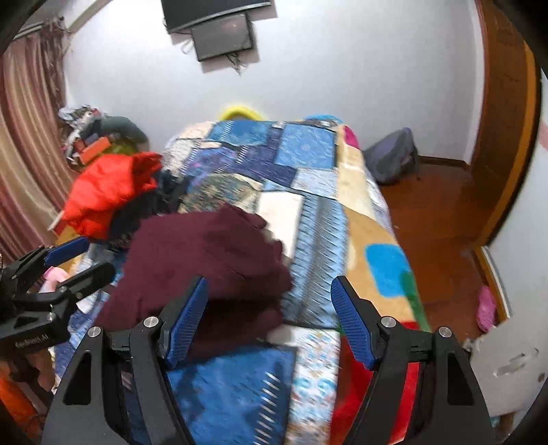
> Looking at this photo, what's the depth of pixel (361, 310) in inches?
3.1 inches.
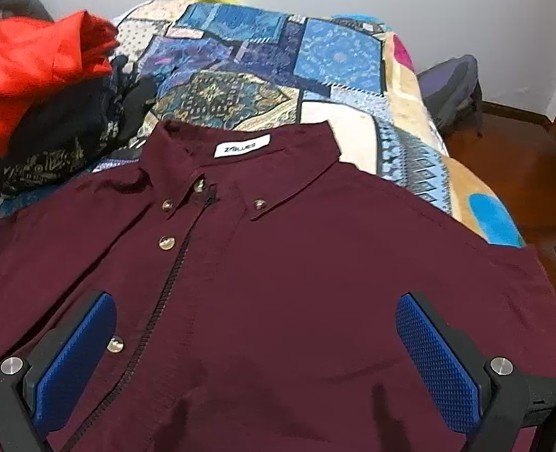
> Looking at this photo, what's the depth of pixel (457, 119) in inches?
53.9 inches.
